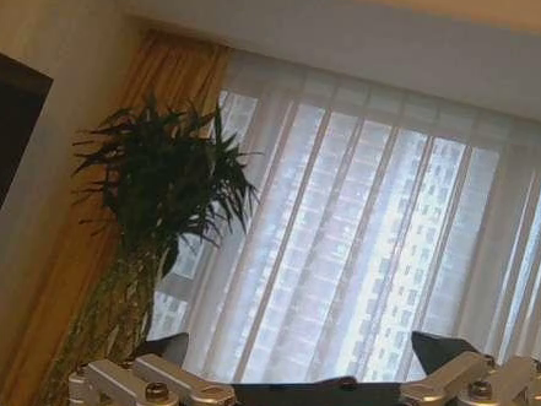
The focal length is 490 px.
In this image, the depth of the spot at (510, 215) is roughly 242 centimetres.
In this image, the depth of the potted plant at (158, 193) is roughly 188 centimetres.
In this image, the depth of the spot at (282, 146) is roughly 272 centimetres.
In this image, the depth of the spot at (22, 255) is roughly 242 centimetres.
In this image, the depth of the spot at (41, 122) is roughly 229 centimetres.
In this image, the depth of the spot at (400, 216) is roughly 251 centimetres.
